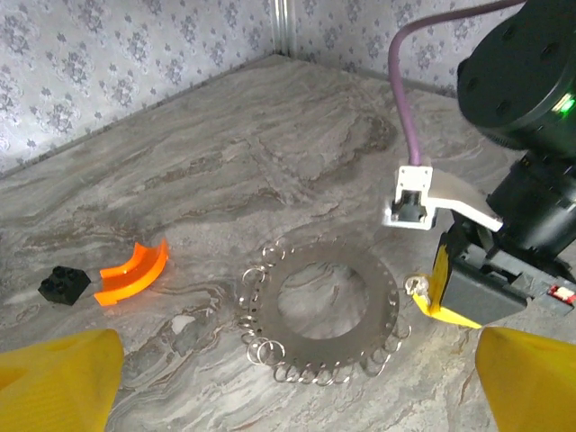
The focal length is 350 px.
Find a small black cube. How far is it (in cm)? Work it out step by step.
Pixel: (63, 287)
Edges: (49, 301), (78, 270)
Span in pixels = sqrt((78 - 49)^2 + (301 - 270)^2) = 42 px
Actual span ≈ 4.0 cm
Distance from the camera = focal length * actual span / span in pixels = 350 * 4.0 / 42 = 33.3 cm
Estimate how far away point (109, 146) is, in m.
0.574
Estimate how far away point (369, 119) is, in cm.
58.6
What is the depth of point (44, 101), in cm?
55.5
